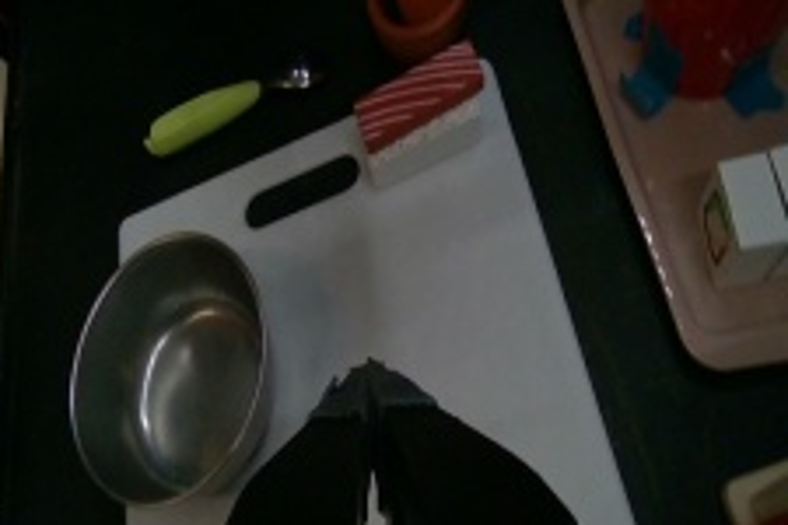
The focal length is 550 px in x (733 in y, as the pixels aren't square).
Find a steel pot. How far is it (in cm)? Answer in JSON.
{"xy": [173, 372], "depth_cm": 34.5}
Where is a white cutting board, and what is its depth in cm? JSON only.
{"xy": [506, 337], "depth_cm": 30.2}
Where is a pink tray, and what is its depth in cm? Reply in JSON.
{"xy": [670, 215], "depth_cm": 29.6}
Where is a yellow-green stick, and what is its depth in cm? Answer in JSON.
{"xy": [204, 120], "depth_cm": 39.3}
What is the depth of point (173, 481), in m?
0.319
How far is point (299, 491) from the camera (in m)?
0.086
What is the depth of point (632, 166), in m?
0.303
